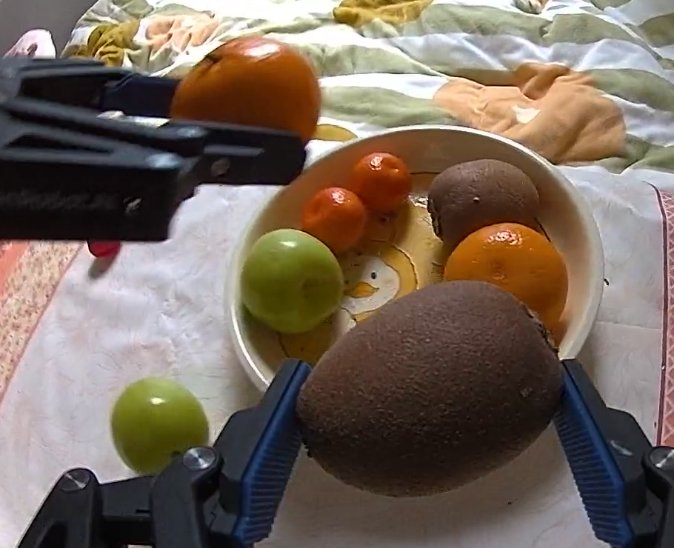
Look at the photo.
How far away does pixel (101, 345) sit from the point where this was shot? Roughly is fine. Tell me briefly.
300 mm.
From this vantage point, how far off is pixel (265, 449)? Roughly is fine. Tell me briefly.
It's roughly 81 mm from the lens.
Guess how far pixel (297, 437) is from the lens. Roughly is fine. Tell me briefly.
Approximately 102 mm.
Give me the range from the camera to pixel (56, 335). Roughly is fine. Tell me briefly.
321 mm, roughly.
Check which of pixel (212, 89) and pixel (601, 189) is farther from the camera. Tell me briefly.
Pixel (601, 189) sits farther back.
